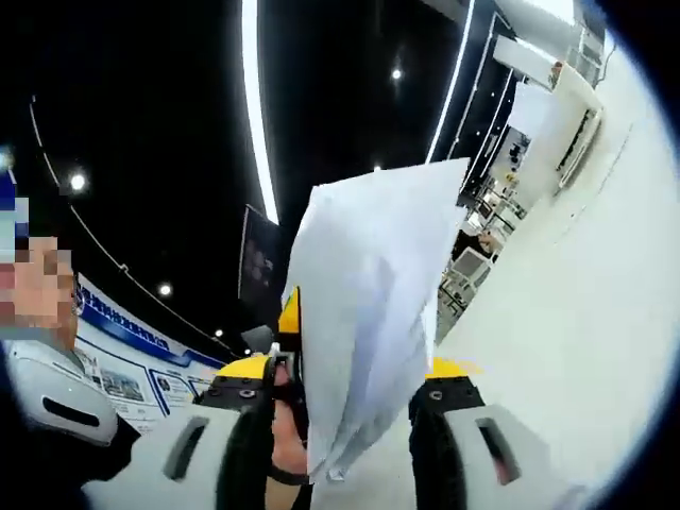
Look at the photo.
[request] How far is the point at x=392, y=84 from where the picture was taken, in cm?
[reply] Somewhere near 227.6 centimeters.
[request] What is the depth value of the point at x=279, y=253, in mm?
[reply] Somewhere near 827 millimeters.
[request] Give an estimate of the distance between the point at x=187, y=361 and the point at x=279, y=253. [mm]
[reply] 2668 millimeters
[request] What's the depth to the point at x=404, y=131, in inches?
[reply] 120.2 inches from the camera.
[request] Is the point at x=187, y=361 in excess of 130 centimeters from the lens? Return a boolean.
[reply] true
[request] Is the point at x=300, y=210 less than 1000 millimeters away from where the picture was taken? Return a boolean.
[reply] false
